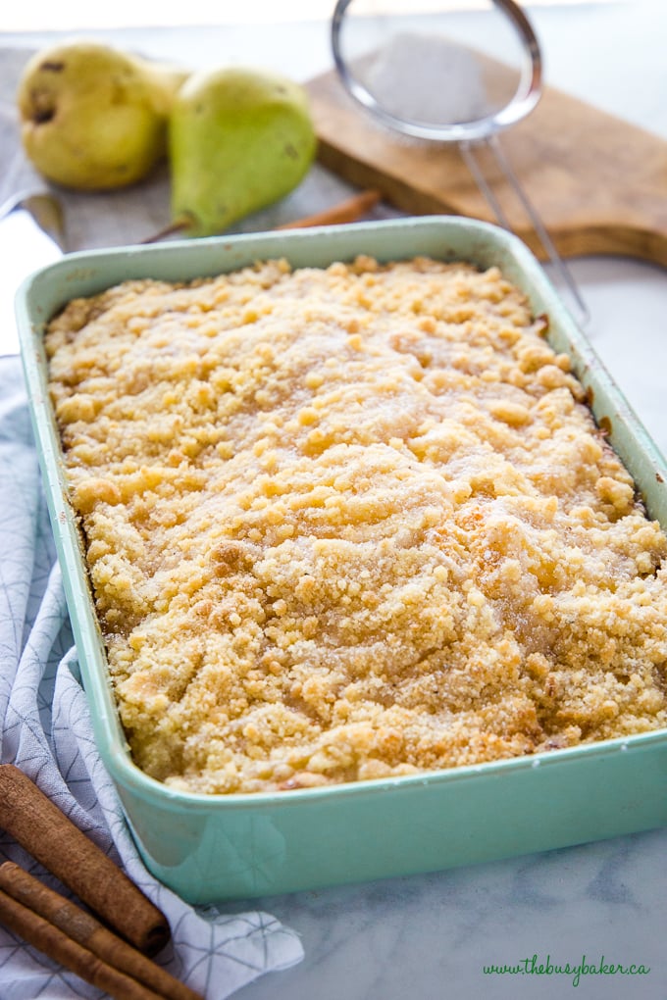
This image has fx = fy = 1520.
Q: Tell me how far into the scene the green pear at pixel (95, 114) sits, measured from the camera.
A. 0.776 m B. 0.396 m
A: A.
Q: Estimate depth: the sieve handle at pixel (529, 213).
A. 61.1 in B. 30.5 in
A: B.
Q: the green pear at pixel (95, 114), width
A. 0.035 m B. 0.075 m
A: B.
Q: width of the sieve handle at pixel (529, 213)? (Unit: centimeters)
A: 1.9 cm
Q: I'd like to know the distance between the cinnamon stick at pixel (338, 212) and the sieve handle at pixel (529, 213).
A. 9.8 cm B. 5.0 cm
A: A.
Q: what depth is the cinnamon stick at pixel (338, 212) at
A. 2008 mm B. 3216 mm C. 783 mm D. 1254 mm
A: C.
